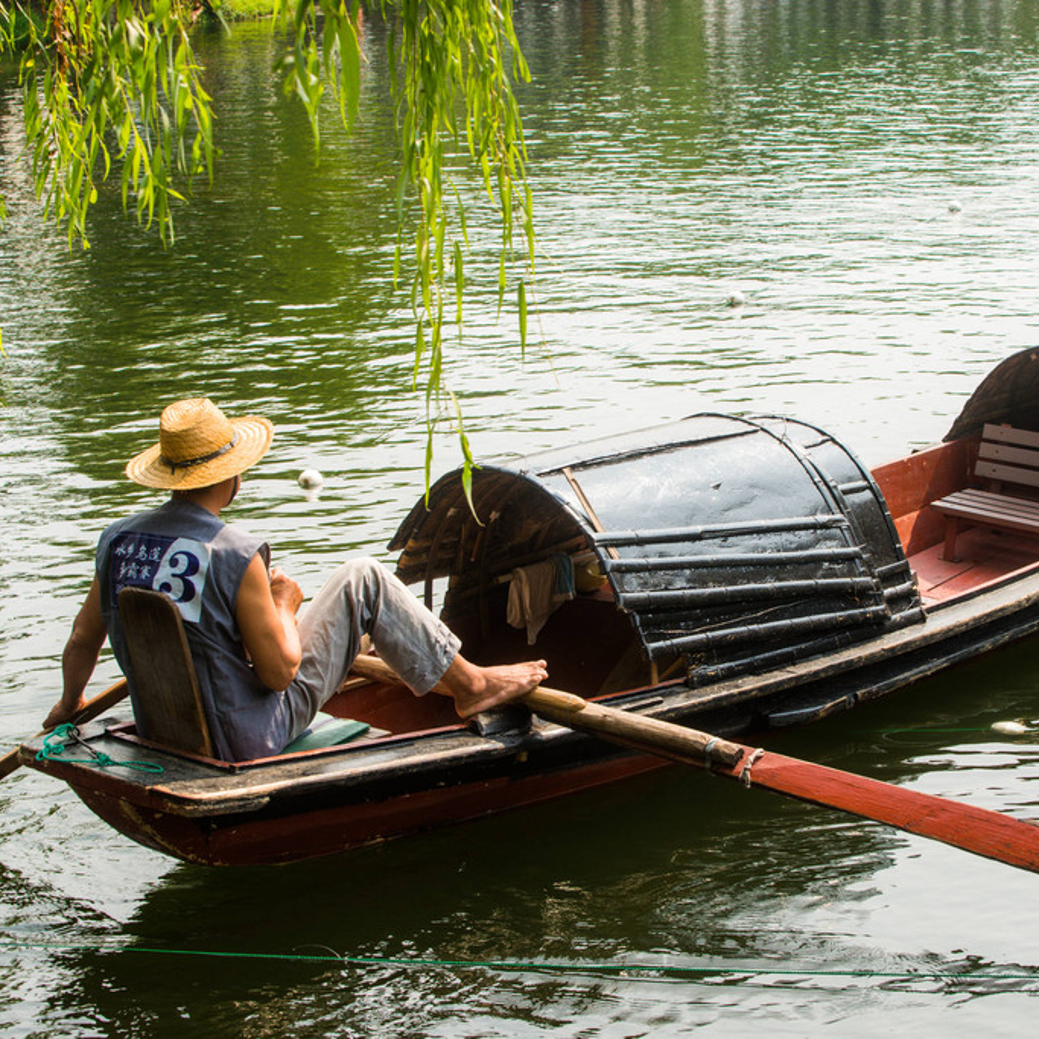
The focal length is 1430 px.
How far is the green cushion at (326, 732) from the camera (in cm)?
587.1
